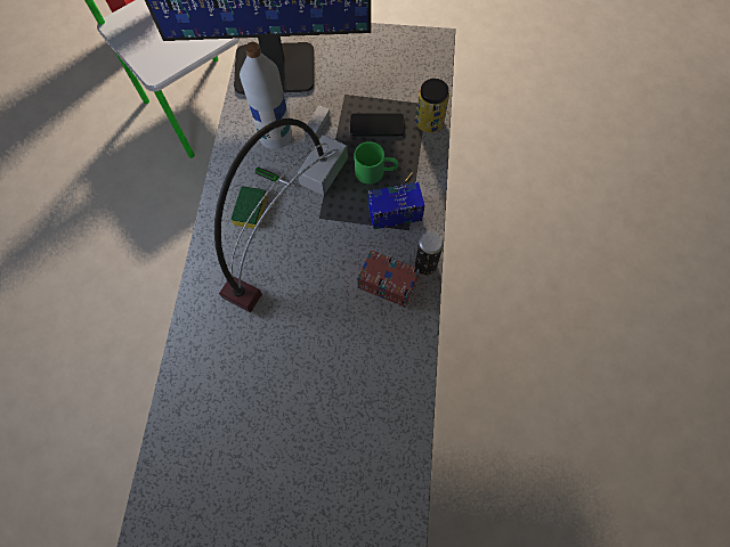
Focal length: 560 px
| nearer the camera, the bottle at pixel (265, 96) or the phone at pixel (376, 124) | the bottle |
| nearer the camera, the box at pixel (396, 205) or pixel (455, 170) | the box at pixel (396, 205) |
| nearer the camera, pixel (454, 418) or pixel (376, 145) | pixel (376, 145) |
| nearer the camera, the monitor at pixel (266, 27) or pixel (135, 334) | the monitor at pixel (266, 27) |
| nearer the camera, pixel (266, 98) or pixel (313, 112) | pixel (266, 98) |
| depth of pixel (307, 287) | 1.31 m |
